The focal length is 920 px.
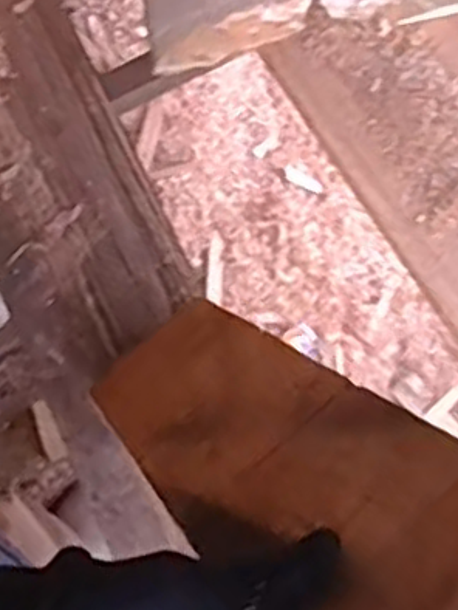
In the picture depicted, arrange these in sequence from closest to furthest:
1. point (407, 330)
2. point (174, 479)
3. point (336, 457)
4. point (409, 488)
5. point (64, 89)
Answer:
point (409, 488), point (336, 457), point (174, 479), point (64, 89), point (407, 330)

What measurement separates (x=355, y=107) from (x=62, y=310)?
309 millimetres

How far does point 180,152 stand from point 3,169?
677 mm

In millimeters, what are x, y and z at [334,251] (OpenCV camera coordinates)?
(185, -94, 1610)

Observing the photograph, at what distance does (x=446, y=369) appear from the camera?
174.8 centimetres

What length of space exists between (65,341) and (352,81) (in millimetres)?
337

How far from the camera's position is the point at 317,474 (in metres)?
0.45

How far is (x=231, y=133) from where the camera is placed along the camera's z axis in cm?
153.9

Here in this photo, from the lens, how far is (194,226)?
146.5cm

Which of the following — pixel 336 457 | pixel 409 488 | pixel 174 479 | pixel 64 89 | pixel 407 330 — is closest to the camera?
pixel 409 488

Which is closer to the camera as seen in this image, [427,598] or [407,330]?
[427,598]

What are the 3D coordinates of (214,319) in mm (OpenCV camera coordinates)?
(-10, 10, 659)

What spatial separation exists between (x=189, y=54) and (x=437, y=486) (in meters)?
0.52

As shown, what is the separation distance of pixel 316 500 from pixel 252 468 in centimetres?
6.7

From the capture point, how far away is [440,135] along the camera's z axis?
803mm

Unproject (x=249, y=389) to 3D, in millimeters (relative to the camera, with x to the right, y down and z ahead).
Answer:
(12, 49, 556)

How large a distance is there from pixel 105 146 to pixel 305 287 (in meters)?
0.80

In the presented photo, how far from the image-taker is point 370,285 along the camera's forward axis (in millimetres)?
1680

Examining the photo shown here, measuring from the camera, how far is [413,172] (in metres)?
0.80

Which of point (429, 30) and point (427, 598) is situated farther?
point (429, 30)

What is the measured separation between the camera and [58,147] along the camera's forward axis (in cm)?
79.4

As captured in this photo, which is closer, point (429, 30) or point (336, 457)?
point (336, 457)

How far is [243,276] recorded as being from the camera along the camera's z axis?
1.49 m
